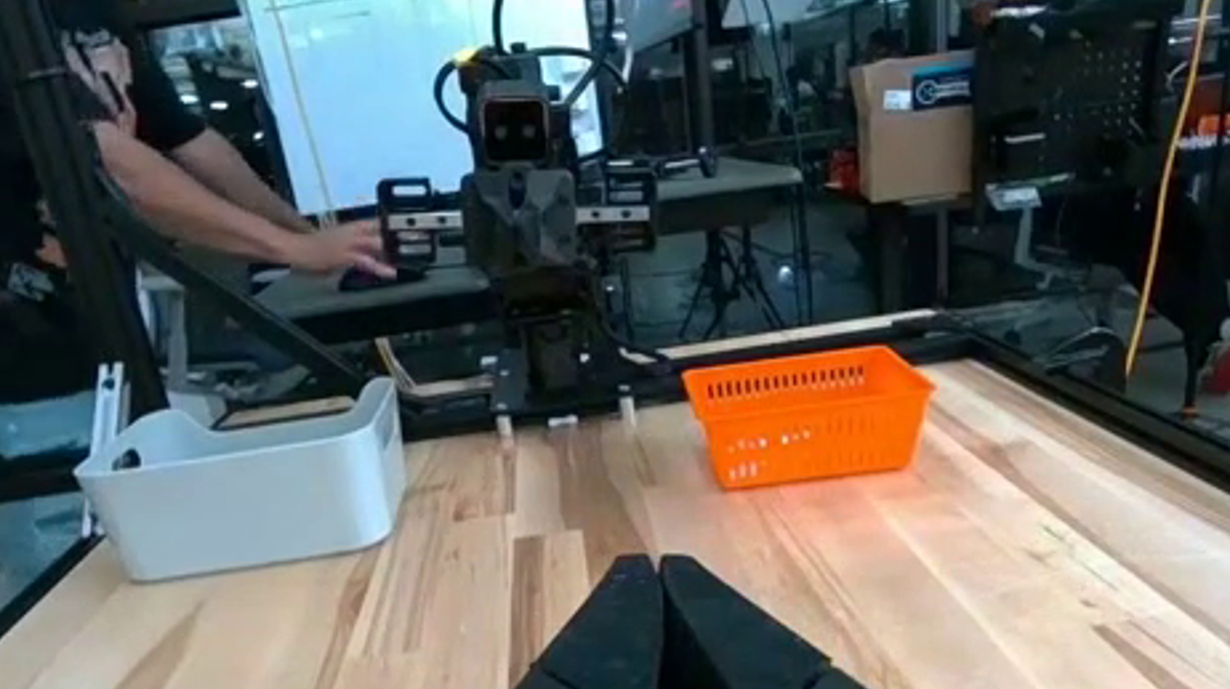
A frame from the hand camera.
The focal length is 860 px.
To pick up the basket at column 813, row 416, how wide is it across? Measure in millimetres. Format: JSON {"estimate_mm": 139}
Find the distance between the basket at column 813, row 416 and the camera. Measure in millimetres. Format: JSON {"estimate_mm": 554}
